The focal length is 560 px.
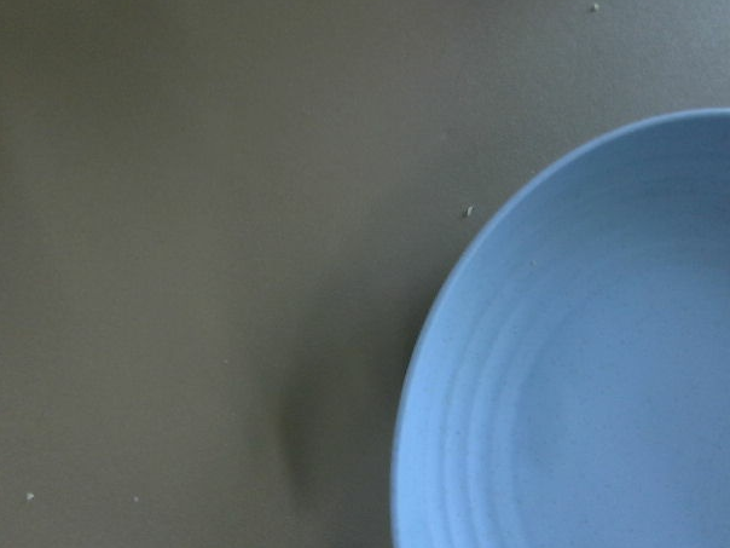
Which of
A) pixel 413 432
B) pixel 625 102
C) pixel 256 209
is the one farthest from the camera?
pixel 625 102

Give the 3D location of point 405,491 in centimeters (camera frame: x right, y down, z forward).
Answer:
(1.1, 6.2, 15.8)

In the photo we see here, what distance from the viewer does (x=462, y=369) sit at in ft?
0.588

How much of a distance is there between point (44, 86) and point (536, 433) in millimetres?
196

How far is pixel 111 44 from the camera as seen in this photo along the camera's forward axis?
18.4 centimetres

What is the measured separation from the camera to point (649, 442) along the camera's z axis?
0.630 feet

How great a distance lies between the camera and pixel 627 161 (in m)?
0.181

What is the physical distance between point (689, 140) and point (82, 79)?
197 mm

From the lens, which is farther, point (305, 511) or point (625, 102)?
point (625, 102)

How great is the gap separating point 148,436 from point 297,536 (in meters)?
0.057

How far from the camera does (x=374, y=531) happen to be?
0.180 m

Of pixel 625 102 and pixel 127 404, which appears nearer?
pixel 127 404

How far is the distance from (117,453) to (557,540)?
0.474 ft

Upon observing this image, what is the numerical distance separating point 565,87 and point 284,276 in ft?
0.398

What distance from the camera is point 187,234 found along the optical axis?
181mm

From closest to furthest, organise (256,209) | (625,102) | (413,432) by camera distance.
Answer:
(413,432), (256,209), (625,102)

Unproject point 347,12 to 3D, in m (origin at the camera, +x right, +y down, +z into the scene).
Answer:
(-0.006, -0.090, 0.196)

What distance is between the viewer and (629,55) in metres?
0.209

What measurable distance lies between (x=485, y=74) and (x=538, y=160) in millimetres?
36

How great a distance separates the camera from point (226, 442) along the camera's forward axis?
0.579ft

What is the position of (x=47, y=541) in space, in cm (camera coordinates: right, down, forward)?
(-9.5, 8.0, 16.7)

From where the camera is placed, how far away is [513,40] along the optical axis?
0.203 m

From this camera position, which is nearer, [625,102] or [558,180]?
[558,180]
